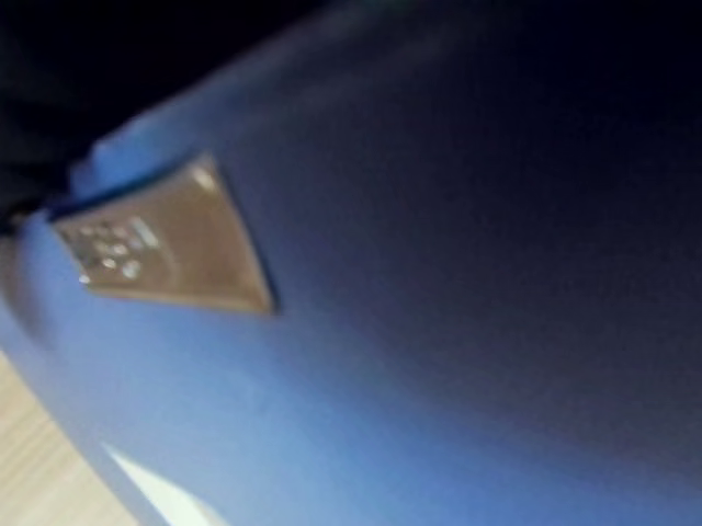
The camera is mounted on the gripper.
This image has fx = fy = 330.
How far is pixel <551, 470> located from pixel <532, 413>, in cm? 1.1 centimeters or so.
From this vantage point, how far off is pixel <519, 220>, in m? Around 0.035 meters.
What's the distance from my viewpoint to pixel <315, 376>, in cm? 6.1 centimeters from the camera.
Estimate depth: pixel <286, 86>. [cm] I'd estimate 3.3 centimeters.
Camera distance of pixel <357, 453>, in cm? Looks like 6.5 centimeters.
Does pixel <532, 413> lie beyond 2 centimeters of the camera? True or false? True
